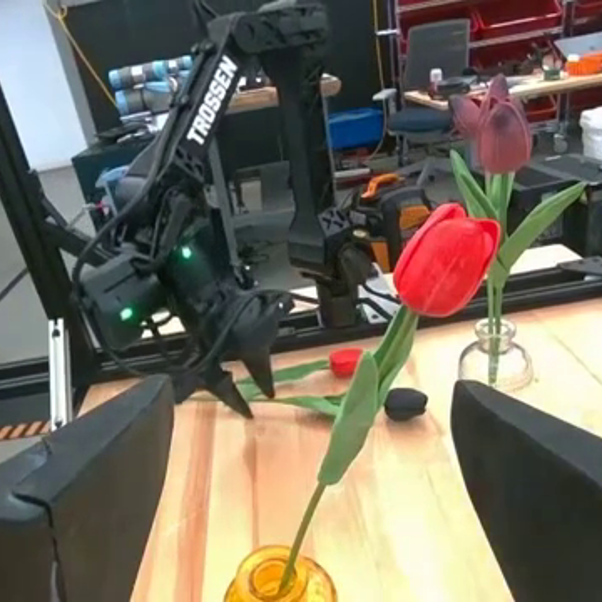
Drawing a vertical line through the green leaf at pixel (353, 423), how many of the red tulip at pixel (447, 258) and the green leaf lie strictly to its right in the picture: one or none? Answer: One
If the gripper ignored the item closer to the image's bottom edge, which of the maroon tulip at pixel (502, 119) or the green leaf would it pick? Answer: The maroon tulip
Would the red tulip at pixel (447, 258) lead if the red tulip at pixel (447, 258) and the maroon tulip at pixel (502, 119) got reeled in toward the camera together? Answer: Yes
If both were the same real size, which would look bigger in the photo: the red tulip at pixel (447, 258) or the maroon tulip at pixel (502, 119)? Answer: The red tulip
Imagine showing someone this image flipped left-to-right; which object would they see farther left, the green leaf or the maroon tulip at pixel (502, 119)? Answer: The maroon tulip
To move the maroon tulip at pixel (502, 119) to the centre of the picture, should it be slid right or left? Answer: Left
